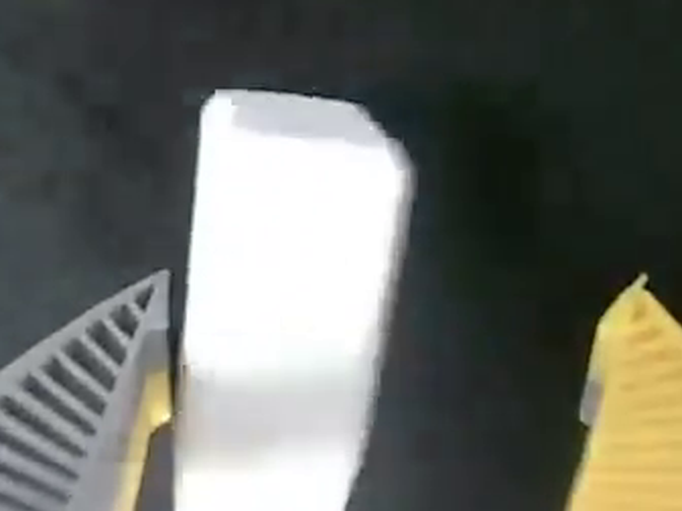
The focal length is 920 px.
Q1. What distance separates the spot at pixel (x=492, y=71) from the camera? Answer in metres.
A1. 0.119 m

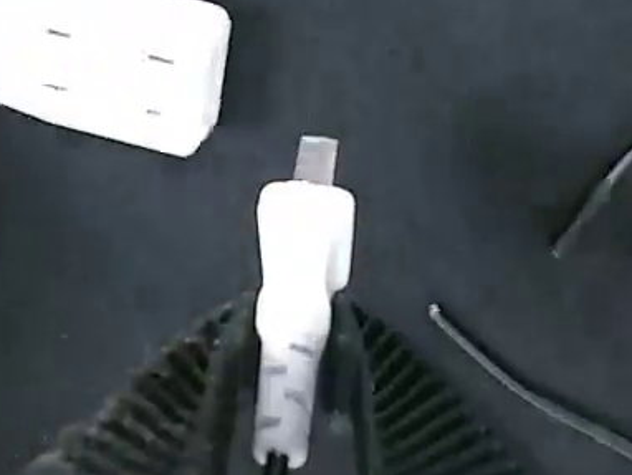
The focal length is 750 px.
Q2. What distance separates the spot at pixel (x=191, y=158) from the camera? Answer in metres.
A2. 0.190 m

